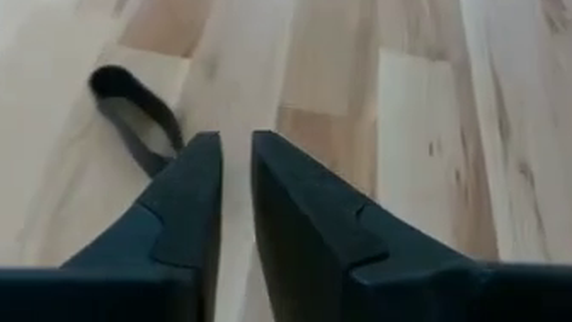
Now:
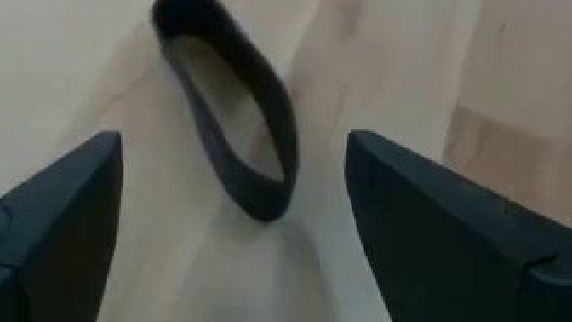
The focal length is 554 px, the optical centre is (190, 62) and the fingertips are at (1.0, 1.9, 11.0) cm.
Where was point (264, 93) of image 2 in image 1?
[165, 121]
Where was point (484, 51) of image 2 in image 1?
[293, 72]
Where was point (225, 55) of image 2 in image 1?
[138, 103]
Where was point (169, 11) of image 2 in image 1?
[100, 81]
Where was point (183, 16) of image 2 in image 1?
[109, 84]
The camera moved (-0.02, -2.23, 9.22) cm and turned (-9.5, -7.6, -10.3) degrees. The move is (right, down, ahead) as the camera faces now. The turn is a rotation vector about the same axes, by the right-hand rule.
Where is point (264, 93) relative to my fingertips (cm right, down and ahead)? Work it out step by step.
Match in image 1: (165, 121)
Lens distortion: small
Without the rotation = (165, 121) rotated by (9.5, 7.6, 10.3) degrees = (236, 30)
Shift in y = 30 - 93 = -63 px
Pixels from centre = 30 - 62 = -32 px
Depth = (focal length * move down - pixels from centre * move ahead) / shift = (554 * (-2.23) - (-32) * 9.22) / (-63) = (-1235.42 - (-295.04)) / (-63) = -940.38 / (-63) = 14.9 cm
Right of the camera = (x - centre x) * depth / focal length = (264 - 190) * 14.9 / 554 = 2.0 cm
Down from the camera = (y - centre y) * depth / focal length = (93 - 62) * 14.9 / 554 = 0.8 cm
From the fingertips = (right, down, depth) - fingertips = (2.0, 0.8, 14.9) - (1.0, 1.9, 11.0) = (1.0, -1.1, 3.9) cm
Would closing now pinch that exact spot? no
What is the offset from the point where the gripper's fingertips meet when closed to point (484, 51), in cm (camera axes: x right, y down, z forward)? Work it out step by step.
Match in image 1: (293, 72)
Lens distortion: small
Without the rotation = (293, 72) rotated by (9.5, 7.6, 10.3) degrees = (377, 5)
Shift in x = 377 - 484 = -107 px
Pixels from centre = 377 - 190 = 187 px
Depth = (focal length * move right - pixels from centre * move ahead) / shift = (554 * (-0.02) - 187 * 9.22) / (-107) = (-11.08 - 1724.14) / (-107) = -1735.22 / (-107) = 16.2 cm
Right of the camera = (x - centre x) * depth / focal length = (484 - 190) * 16.2 / 554 = 8.6 cm
Down from the camera = (y - centre y) * depth / focal length = (51 - 62) * 16.2 / 554 = -0.3 cm
From the fingertips = (right, down, depth) - fingertips = (8.6, -0.3, 16.2) - (1.0, 1.9, 11.0) = (7.6, -2.2, 5.2) cm
Would closing now pinch that exact spot? no
